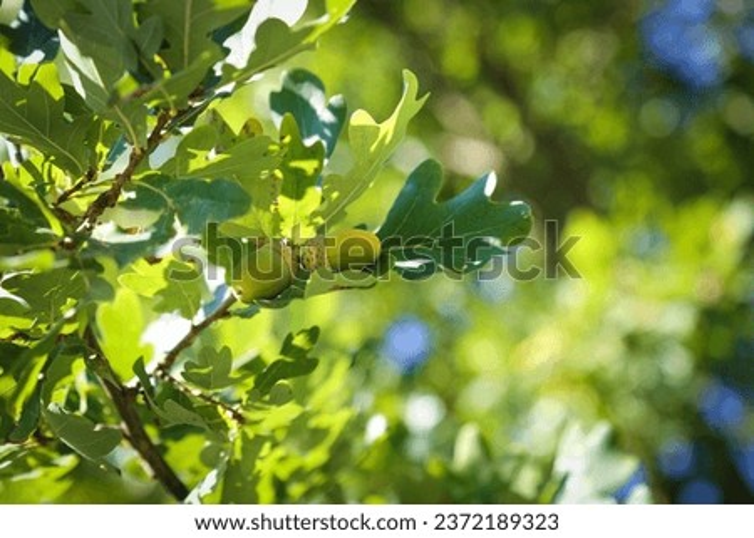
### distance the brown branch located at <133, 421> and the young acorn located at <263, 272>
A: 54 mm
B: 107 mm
B: 107 mm

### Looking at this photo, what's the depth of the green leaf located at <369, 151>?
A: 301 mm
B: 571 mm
B: 571 mm

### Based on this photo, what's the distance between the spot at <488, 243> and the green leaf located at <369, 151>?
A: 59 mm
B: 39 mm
A: 59 mm

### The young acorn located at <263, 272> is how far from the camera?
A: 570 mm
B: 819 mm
A: 570 mm

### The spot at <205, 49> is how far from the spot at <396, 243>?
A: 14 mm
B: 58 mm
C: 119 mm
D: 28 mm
C: 119 mm

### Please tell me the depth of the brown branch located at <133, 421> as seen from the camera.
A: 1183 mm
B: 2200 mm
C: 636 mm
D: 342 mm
C: 636 mm

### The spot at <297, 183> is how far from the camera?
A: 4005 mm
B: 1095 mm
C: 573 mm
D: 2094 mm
C: 573 mm

